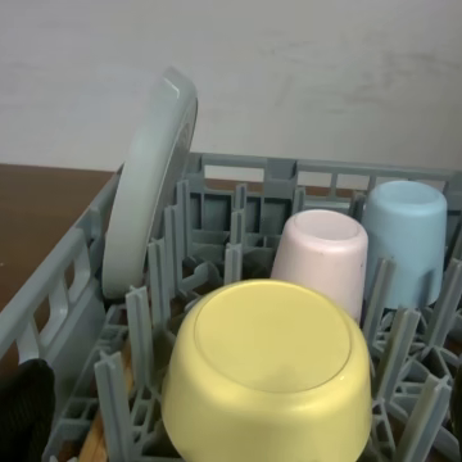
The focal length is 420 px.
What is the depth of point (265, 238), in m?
0.443
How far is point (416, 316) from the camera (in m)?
0.240
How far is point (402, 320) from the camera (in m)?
0.240
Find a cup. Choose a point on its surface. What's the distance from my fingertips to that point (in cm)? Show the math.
Where the fingertips would meet: at (249, 382), depth ~ 9.5 cm
Cup: at (324, 241), depth ~ 26.9 cm
Ahead = object depth - fingertip depth = 26.9 - 9.5 = 17.4 cm
Right of the fingertips ~ 4.8 cm
Down from the fingertips ~ -2.7 cm
Total distance = sqrt(ahead**2 + right**2 + down**2) = sqrt(17.4**2 + 4.8**2 + (-2.7)**2) = 18.3 cm
